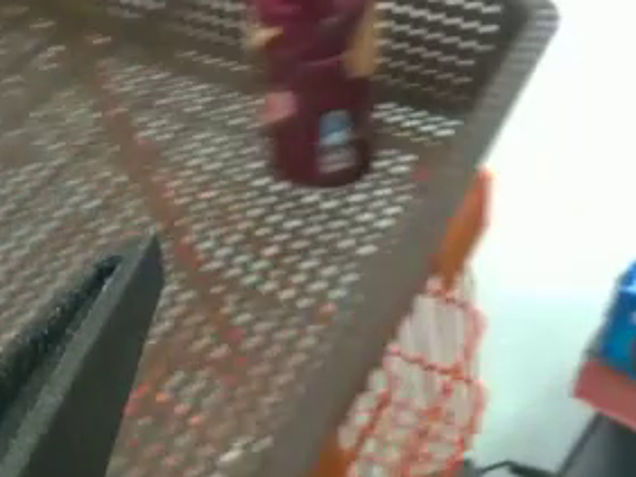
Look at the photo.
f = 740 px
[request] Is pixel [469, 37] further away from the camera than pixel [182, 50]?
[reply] no
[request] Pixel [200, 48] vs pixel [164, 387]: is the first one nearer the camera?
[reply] no
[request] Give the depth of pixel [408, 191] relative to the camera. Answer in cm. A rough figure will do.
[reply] 42 cm
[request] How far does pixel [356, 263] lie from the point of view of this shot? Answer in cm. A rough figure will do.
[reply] 38 cm
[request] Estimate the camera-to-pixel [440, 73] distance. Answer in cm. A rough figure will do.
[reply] 45 cm
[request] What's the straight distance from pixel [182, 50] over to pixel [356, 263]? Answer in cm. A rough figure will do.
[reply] 23 cm
